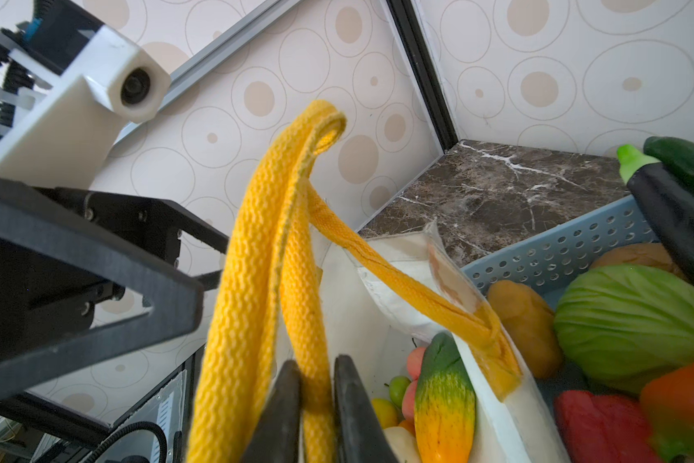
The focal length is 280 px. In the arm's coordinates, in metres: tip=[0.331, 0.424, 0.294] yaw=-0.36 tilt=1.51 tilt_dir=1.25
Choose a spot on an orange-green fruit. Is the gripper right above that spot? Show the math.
Orange-green fruit: at (446, 395)
Going straight down, the gripper lands at: (315, 371)
Gap right in the image ≈ 0.016 m
Gap up in the image ≈ 0.072 m, ignoring height (the point only appears below the landing spot because of the viewpoint)
Image right, in the arm's axes = (cos(yaw), sin(yaw)) = (cos(-0.36), sin(-0.36)) = (0.936, -0.352)
Image up, in the arm's axes = (-sin(yaw), cos(yaw)) = (0.352, 0.936)
Move = gap right · image right + gap up · image up = 0.016 · (0.936, -0.352) + 0.072 · (0.352, 0.936) = (0.040, 0.062) m
Goal = tip + move = (0.331, 0.424) + (0.040, 0.062) = (0.371, 0.486) m
Length of the move = √(0.040² + 0.062²) = 0.074 m
Lined up (within 0.02 m)? 0.074 ≥ 0.02, so no
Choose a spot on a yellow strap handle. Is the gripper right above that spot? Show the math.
Yellow strap handle: at (270, 268)
Going straight down, the gripper lands at: (315, 371)
Gap right in the image ≈ 0.011 m, ignoring height (the point only appears left of the landing spot because of the viewpoint)
Gap up in the image ≈ 0.001 m
Image right, in the arm's axes = (cos(yaw), sin(yaw)) = (cos(-0.36), sin(-0.36)) = (0.936, -0.352)
Image up, in the arm's axes = (-sin(yaw), cos(yaw)) = (0.352, 0.936)
Move = gap right · image right + gap up · image up = 0.011 · (0.936, -0.352) + 0.001 · (0.352, 0.936) = (0.011, -0.003) m
Goal = tip + move = (0.331, 0.424) + (0.011, -0.003) = (0.342, 0.421) m
Length of the move = √(0.011² + (-0.003)²) = 0.011 m
Lined up (within 0.02 m)? 0.011 < 0.02, so yes
